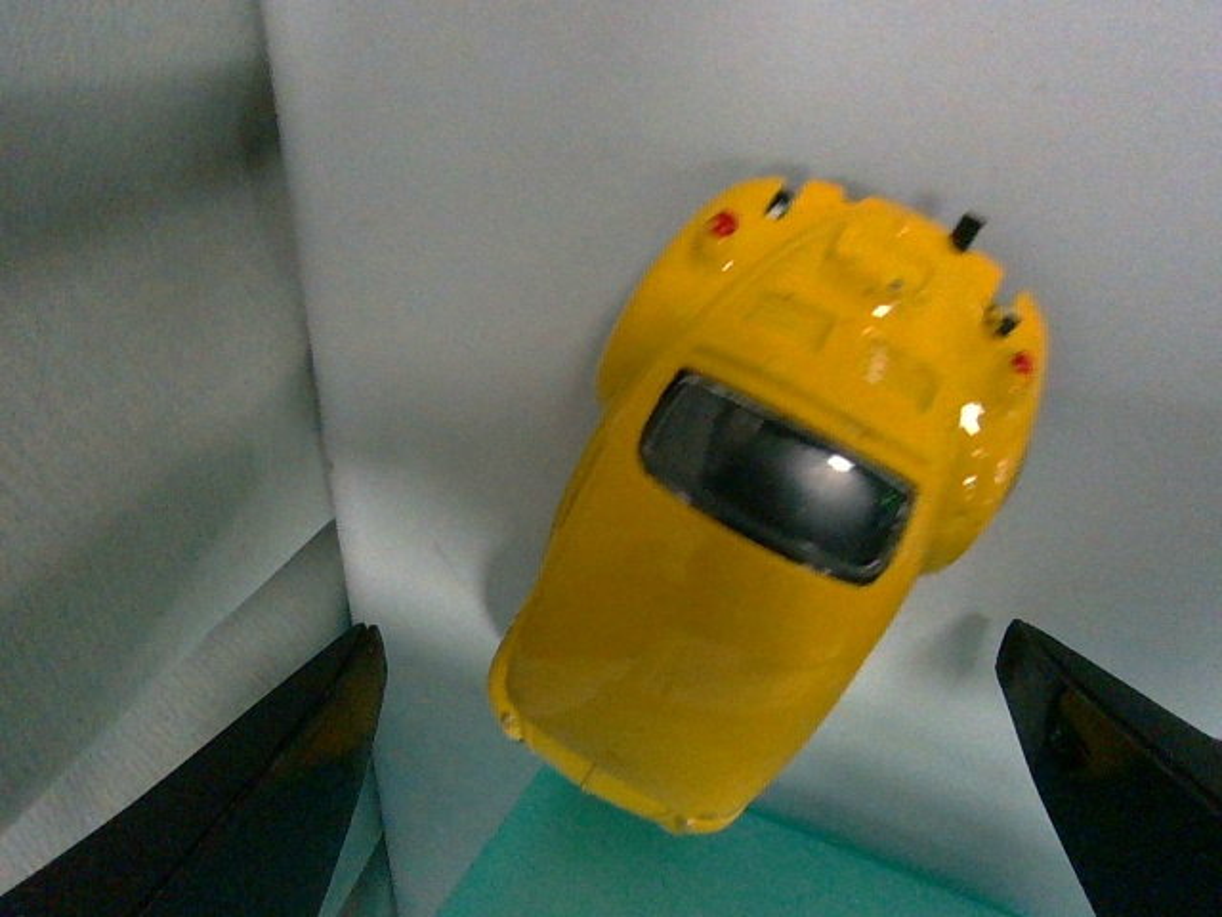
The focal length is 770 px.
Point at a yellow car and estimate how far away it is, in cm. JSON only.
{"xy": [764, 537], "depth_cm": 7.3}
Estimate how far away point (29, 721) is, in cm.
9.7
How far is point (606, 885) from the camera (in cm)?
12.4
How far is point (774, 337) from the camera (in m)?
0.074
